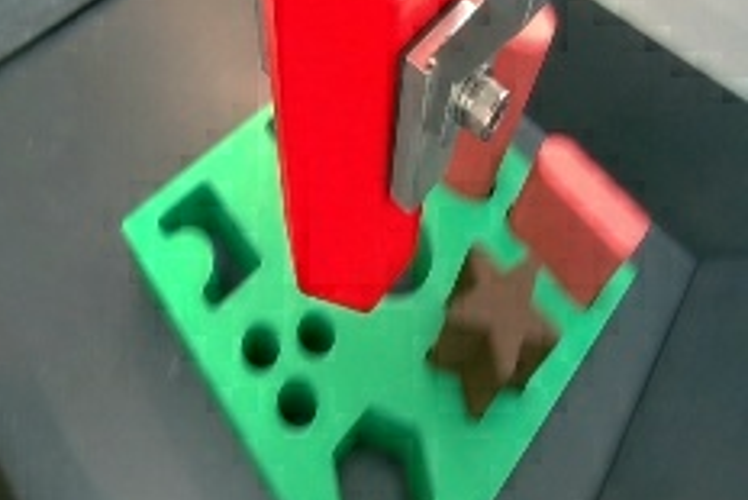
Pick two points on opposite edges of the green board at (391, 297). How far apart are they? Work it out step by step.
Actual size ≈ 22.6 cm
Endpoints: (245, 444), (523, 166)
Size in the image = sqrt((523 - 245)^2 + (444 - 166)^2) = 393 px
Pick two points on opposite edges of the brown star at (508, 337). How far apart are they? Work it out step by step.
Actual size ≈ 5.1 cm
Endpoints: (446, 316), (547, 351)
Size in the image = sqrt((547 - 446)^2 + (351 - 316)^2) = 107 px
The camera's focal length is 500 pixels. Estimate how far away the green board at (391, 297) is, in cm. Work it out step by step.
Distance = focal length * actual size / size in the image = 500 * 22.6 / 393 = 28.8 cm
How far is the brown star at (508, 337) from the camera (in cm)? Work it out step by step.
Distance = focal length * actual size / size in the image = 500 * 5.1 / 107 = 23.8 cm
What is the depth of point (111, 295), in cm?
34.4
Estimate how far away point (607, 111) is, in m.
0.38
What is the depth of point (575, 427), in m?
0.32
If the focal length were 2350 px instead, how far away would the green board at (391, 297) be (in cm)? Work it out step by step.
Distance = focal length * actual size / size in the image = 2350 * 22.6 / 393 = 135.1 cm
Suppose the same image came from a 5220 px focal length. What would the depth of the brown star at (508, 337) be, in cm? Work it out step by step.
Distance = focal length * actual size / size in the image = 5220 * 5.1 / 107 = 248.8 cm
